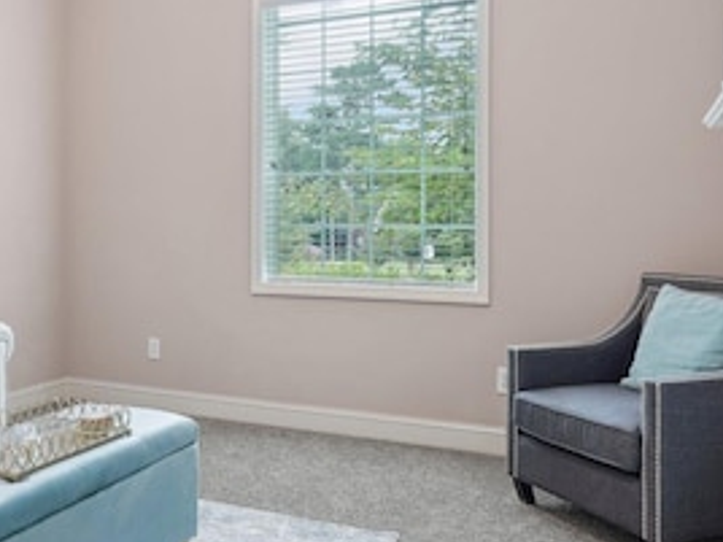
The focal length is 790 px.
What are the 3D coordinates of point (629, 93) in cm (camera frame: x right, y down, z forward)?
(115, -80, 365)

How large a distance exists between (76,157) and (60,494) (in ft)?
10.3

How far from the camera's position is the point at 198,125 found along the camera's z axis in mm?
4329

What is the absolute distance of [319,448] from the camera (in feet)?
12.8

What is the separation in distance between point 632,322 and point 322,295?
4.89 ft

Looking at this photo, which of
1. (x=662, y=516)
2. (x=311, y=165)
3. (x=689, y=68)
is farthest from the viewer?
(x=311, y=165)

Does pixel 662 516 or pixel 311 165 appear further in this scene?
pixel 311 165

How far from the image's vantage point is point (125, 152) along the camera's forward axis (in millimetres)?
4464

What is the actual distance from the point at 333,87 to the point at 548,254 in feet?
4.57

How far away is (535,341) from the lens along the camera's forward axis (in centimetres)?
386

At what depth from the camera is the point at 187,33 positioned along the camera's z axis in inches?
170

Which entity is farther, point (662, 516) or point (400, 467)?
point (400, 467)

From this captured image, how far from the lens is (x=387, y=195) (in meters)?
4.13

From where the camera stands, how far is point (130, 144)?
4.45 metres

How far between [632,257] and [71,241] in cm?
309

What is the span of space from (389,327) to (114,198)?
1.79 metres

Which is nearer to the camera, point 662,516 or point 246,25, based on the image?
point 662,516

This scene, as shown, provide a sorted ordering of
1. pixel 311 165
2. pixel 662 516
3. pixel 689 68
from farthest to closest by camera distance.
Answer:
pixel 311 165 > pixel 689 68 > pixel 662 516

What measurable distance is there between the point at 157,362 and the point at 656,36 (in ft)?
9.98

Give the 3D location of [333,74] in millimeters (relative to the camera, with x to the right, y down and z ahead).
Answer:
(-171, -1054, 4172)

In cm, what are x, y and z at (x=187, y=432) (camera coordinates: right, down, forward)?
(-56, 50, 246)

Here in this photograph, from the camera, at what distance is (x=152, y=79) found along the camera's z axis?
173 inches

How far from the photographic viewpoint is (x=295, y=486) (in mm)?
3384
